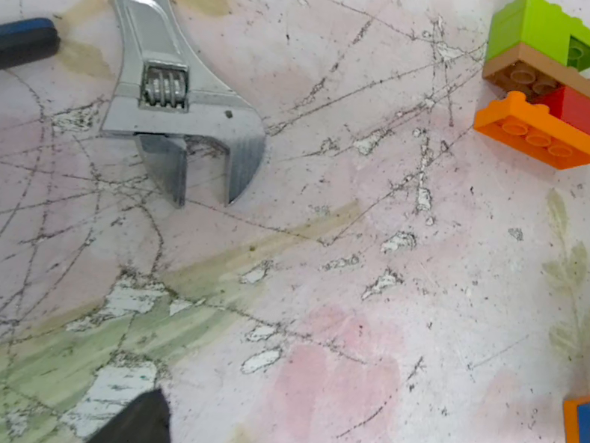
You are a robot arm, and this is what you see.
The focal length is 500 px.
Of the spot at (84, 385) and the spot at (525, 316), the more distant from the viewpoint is the spot at (525, 316).
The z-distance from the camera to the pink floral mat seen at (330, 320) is twenty-two centimetres.
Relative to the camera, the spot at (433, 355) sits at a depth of twenty-three centimetres.
